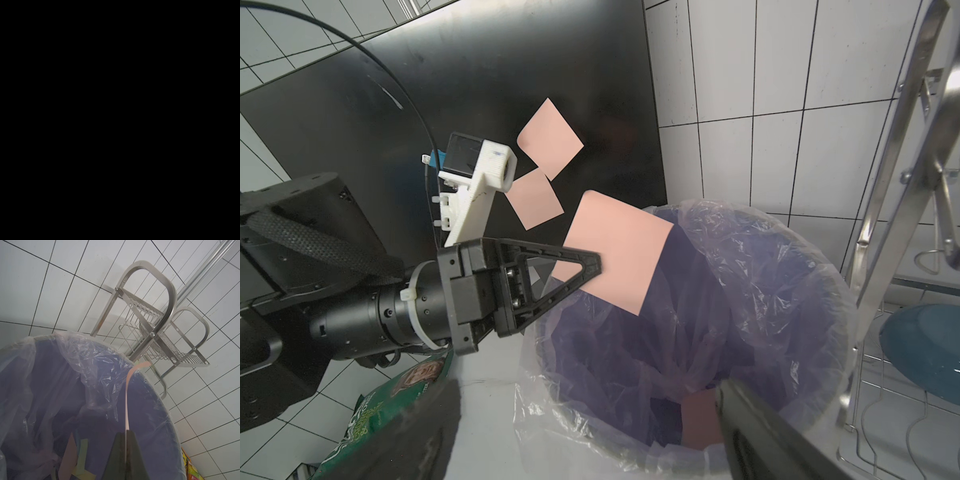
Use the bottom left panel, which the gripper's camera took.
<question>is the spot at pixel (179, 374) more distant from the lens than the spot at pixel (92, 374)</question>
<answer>yes</answer>
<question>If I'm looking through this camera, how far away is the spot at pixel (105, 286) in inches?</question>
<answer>14.9 inches</answer>
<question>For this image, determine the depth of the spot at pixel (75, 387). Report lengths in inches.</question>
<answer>9.0 inches</answer>
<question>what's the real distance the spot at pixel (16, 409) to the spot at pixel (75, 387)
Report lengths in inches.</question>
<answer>3.4 inches</answer>
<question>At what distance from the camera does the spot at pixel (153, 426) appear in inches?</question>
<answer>7.9 inches</answer>
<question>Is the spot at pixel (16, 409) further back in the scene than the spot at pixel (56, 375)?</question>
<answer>no</answer>
